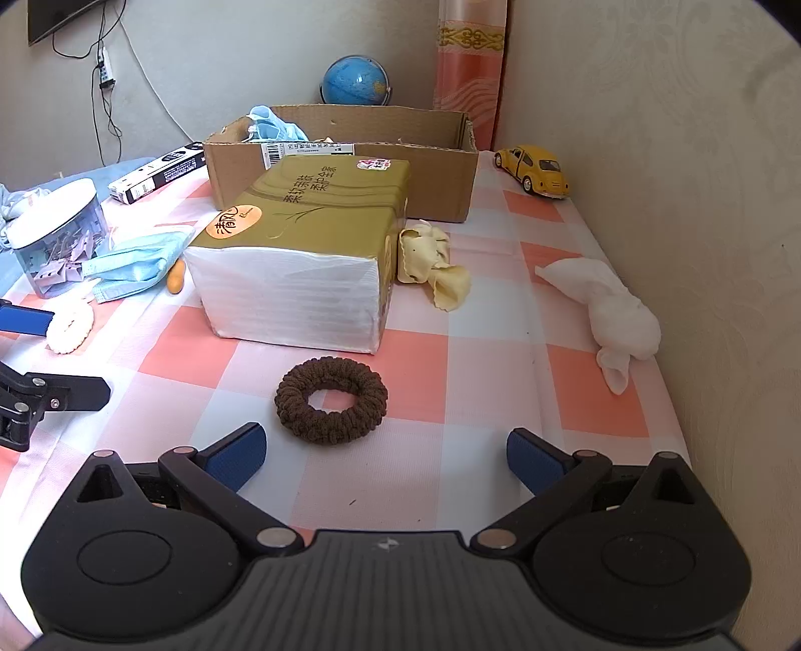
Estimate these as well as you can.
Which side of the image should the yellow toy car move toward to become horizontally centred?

left

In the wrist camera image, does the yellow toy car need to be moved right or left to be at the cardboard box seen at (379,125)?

left

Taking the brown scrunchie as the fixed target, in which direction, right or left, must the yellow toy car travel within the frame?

left

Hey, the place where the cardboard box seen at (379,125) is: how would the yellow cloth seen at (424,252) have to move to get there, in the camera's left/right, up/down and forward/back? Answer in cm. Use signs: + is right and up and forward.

(-3.0, 17.7, 13.5)

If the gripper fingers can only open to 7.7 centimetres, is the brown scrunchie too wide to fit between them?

No.

